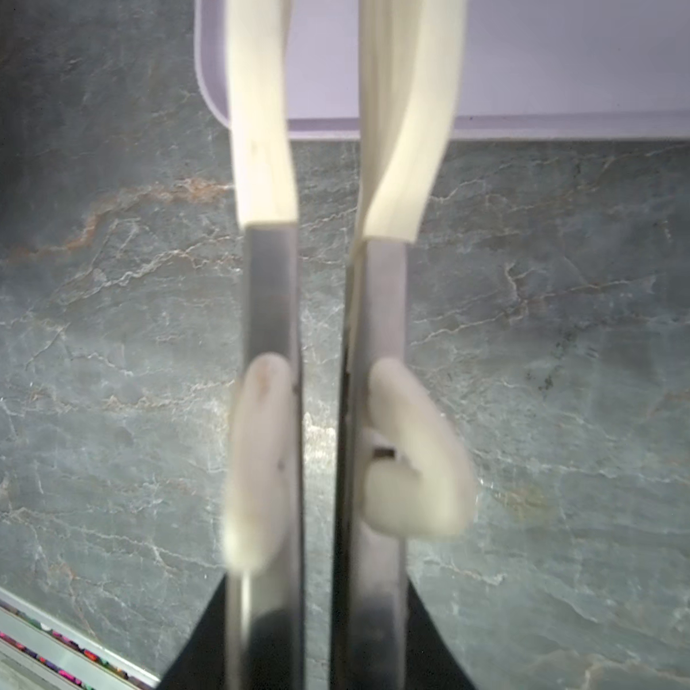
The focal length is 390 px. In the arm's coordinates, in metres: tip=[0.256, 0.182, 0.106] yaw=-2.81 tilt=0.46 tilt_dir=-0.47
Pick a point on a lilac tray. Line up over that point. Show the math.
Lilac tray: at (601, 68)
Where the gripper would land: (375, 416)
Error right in the image ≈ 0.078 m
Error up in the image ≈ 0.131 m
Image right, in the arm's axes = (cos(yaw), sin(yaw)) = (cos(-2.81), sin(-2.81)) = (-0.946, -0.326)
Image up, in the arm's axes = (-sin(yaw), cos(yaw)) = (0.326, -0.946)
Move = error right · image right + error up · image up = 0.078 · (-0.946, -0.326) + 0.131 · (0.326, -0.946) = (-0.031, -0.149) m
Target = tip + move = (0.256, 0.182) + (-0.031, -0.149) = (0.225, 0.033) m
Length of the move = √((-0.031)² + (-0.149)²) = 0.152 m
Lined up to begin with (within 0.02 m)? 0.152 ≥ 0.02, so no
